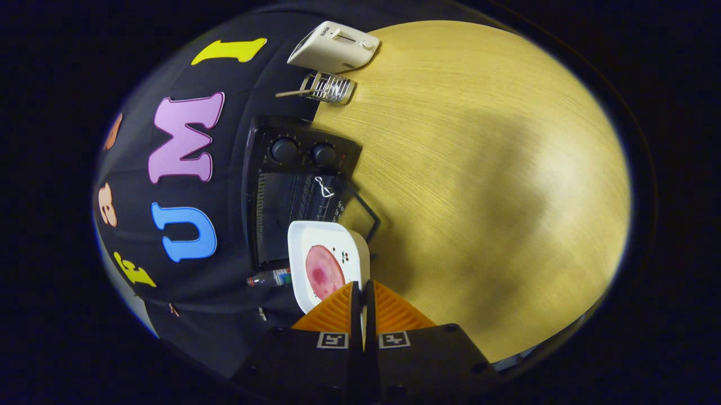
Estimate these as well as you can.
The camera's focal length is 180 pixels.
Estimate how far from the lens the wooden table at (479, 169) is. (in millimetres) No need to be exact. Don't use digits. one hundred seventy millimetres
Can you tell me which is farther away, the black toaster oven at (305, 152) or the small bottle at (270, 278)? the small bottle
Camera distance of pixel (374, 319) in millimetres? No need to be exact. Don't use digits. eighty-seven millimetres
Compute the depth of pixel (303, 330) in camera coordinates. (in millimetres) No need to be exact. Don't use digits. sixty-six millimetres
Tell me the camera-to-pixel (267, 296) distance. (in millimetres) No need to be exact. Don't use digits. seven hundred twenty-five millimetres
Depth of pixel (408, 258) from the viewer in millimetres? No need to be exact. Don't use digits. two hundred fifty-five millimetres
